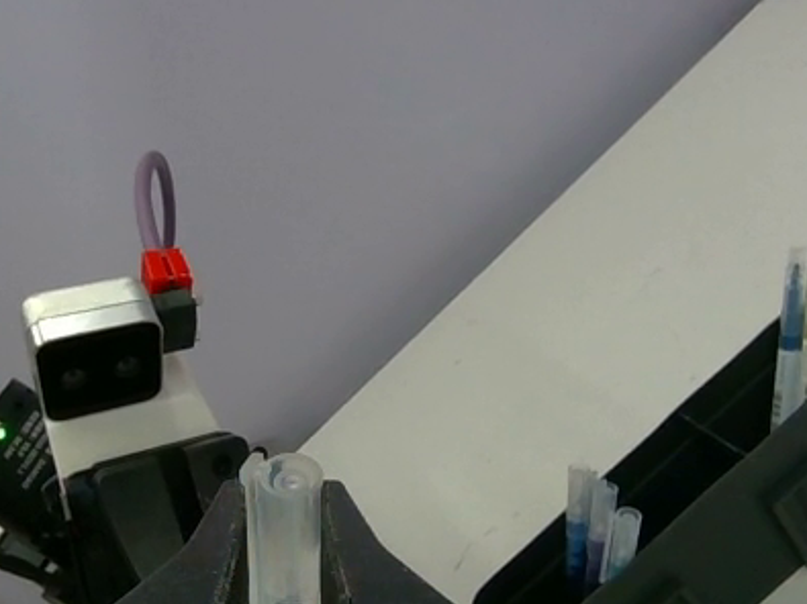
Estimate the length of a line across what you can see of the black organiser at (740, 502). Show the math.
Physical size ≈ 10.5 cm
Edge pixels: (643, 442), (775, 587)
Size in the image = sqrt((775 - 643)^2 + (587 - 442)^2) = 196 px
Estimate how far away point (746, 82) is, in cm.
71.4
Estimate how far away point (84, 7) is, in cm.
64.6
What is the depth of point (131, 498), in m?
0.252
